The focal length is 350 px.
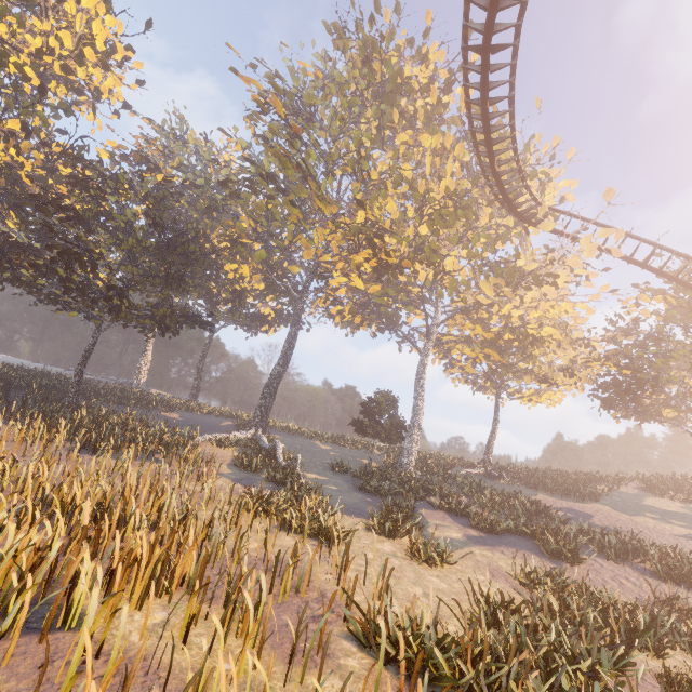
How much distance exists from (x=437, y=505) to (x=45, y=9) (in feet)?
145

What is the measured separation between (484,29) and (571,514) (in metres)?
28.6

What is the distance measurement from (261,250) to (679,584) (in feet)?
103

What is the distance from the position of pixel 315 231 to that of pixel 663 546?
28850mm

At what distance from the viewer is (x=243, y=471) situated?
67.7 ft

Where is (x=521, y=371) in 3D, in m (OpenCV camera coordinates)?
(15.56, 2.25, 30.64)

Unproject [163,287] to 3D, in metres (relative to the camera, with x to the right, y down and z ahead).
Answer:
(-14.31, -4.63, 27.17)

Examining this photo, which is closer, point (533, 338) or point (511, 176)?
point (511, 176)

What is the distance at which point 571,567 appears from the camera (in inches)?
582

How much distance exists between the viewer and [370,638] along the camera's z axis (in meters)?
6.29

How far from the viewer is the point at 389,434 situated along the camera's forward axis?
29172 millimetres

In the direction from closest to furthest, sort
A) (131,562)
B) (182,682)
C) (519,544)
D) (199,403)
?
(182,682)
(131,562)
(519,544)
(199,403)

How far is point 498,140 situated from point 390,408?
20.0 metres

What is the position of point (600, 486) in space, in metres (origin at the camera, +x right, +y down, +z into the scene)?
(24.45, 13.44, 33.22)

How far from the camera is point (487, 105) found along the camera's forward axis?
55.0 ft

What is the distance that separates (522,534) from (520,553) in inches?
127

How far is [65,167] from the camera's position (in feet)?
91.9

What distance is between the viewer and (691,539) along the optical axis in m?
22.0

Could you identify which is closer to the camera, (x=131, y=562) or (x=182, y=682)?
(x=182, y=682)

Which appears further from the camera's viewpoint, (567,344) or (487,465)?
(487,465)

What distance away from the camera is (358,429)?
92.4 feet

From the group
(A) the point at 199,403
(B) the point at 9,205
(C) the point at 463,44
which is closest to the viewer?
(C) the point at 463,44

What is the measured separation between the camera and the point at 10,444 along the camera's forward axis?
51.9 feet
